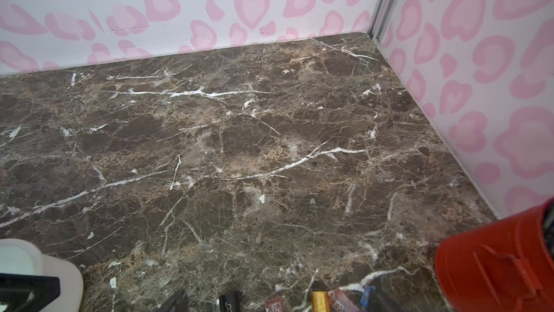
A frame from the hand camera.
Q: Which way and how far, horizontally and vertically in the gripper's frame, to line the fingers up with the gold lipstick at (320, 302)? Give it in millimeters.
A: right: 43, down: 121
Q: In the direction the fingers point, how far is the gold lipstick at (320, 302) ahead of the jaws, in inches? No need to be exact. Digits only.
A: 3
